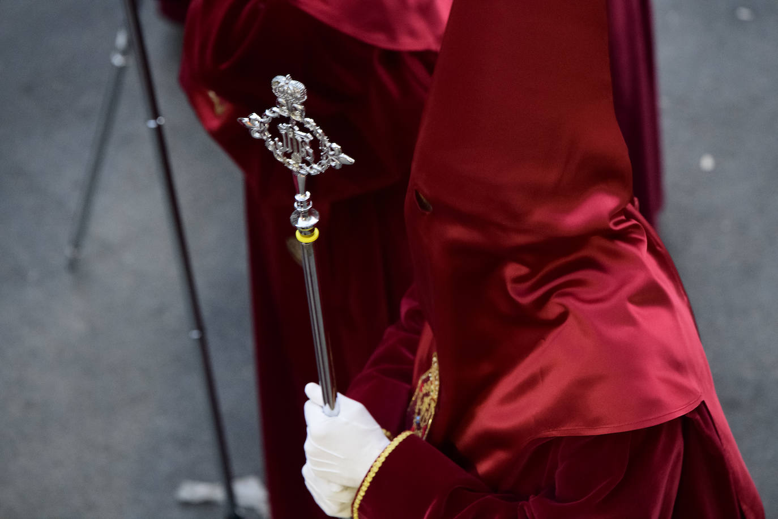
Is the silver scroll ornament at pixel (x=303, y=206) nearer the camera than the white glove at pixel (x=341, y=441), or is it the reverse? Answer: The silver scroll ornament.
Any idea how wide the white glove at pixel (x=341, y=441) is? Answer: 83mm.
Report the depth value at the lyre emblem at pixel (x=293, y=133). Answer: 1087mm.
